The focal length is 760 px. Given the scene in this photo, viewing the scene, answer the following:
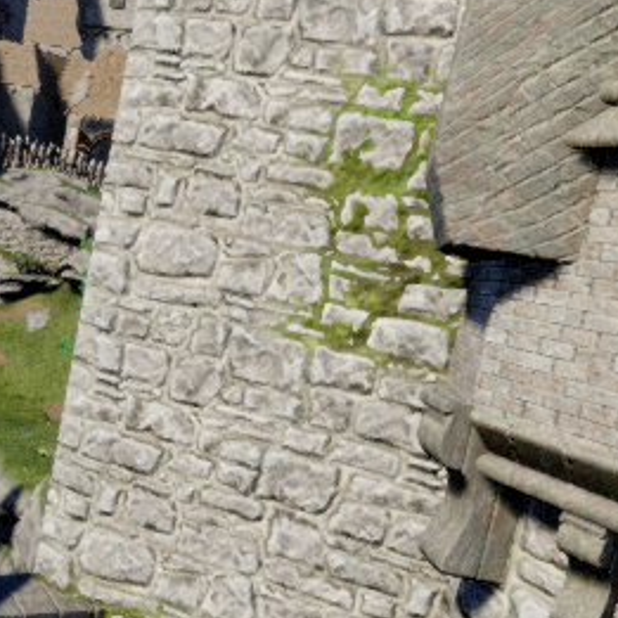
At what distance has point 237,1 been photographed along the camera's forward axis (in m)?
8.20

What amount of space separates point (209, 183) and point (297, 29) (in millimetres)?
1807

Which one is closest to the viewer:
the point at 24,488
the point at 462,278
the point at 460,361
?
the point at 460,361

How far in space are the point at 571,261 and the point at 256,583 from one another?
477 cm

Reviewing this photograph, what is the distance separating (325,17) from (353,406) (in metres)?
4.03

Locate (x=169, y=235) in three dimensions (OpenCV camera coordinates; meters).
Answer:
(-1.59, -0.82, 8.33)

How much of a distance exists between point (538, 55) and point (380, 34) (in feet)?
8.28

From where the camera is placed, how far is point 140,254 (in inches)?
330

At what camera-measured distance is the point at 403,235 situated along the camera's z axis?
8.13m

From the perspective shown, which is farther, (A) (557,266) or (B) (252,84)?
(B) (252,84)

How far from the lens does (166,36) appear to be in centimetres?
827

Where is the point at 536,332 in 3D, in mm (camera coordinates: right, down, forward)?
(1591, 180, 6130)

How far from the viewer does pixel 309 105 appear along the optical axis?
8168mm

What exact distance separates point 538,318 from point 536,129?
4.49 ft

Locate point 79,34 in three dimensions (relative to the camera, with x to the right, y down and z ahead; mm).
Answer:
(-20043, -23911, 63552)

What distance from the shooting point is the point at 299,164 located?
323 inches

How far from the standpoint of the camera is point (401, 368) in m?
8.17

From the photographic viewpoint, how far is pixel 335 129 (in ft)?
26.8

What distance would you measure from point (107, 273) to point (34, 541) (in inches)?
503

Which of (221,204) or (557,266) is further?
(221,204)

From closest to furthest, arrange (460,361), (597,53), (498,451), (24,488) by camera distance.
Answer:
1. (597,53)
2. (498,451)
3. (460,361)
4. (24,488)

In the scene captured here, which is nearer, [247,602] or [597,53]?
[597,53]

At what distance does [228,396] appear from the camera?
833 centimetres
